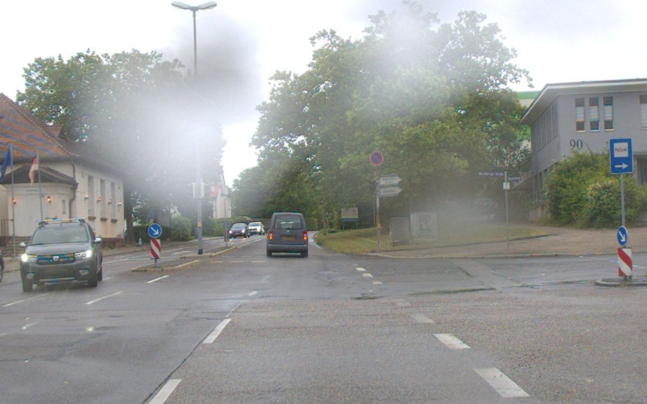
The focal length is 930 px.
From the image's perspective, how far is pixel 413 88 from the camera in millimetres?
48511

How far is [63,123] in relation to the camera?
2723 inches

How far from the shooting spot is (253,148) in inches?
2562

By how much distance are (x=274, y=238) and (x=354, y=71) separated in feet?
74.3

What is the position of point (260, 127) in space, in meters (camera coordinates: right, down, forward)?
(-4.24, -4.75, 62.19)

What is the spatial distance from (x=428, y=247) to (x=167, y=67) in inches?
1529

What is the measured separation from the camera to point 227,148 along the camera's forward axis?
7369cm

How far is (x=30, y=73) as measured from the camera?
7111 cm

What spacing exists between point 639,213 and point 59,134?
1450 inches

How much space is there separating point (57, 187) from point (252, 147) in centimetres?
1622

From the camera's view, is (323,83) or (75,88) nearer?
(323,83)

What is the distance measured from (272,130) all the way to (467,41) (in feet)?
71.3

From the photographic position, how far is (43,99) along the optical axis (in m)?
67.8

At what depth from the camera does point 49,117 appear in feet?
237

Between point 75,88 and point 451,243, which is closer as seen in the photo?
point 451,243

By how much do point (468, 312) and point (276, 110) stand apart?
1828 inches

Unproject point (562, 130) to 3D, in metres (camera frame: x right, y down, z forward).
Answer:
(15.11, -4.33, 58.68)

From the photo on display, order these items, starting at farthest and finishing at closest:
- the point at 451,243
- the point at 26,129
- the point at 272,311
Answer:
the point at 26,129
the point at 451,243
the point at 272,311

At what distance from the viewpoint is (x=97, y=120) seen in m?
68.4

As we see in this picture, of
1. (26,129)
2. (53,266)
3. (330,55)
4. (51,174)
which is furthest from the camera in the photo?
(330,55)

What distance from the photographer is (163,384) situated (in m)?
9.30

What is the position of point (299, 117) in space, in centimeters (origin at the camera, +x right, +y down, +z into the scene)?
(-156, -529, 6085)

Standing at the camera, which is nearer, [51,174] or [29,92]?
[51,174]
